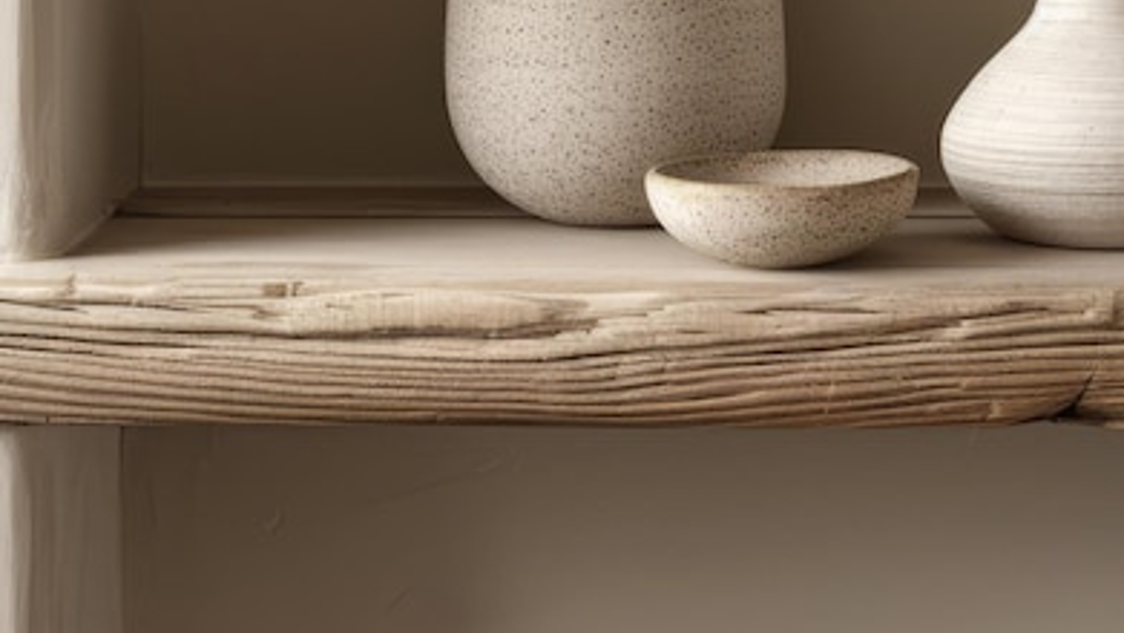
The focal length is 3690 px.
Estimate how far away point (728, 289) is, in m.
1.54
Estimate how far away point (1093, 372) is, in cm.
152.5
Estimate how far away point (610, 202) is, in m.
1.63
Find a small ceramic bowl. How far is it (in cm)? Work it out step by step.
Pixel: (783, 202)
Endpoints: (653, 208), (915, 197)
Apparent size = √((915 − 653)² + (208 − 197)²) = 262 px
True size ≈ 11.0 cm
Depth = focal length × true size ÷ apparent size = 3690 × 11.0 ÷ 262 = 154.9 cm
